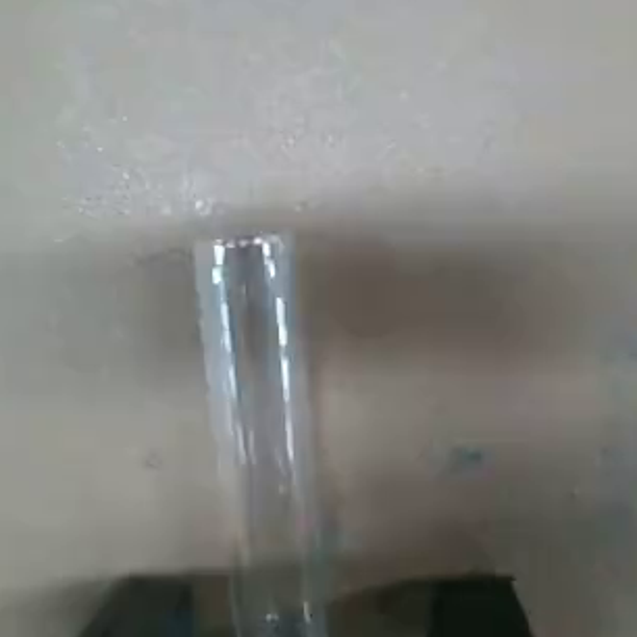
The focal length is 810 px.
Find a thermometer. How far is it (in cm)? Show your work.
Pixel: (265, 471)
Opposite edges: (236, 547), (319, 537)
Span in pixels = √((319 − 236)² + (547 − 537)²) = 84 px
Physical span ≈ 1.7 cm
Distance = focal length × physical span ÷ span in pixels = 810 × 1.7 ÷ 84 = 16.4 cm
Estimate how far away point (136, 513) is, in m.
0.159
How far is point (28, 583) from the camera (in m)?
0.161
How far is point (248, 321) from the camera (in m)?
0.152
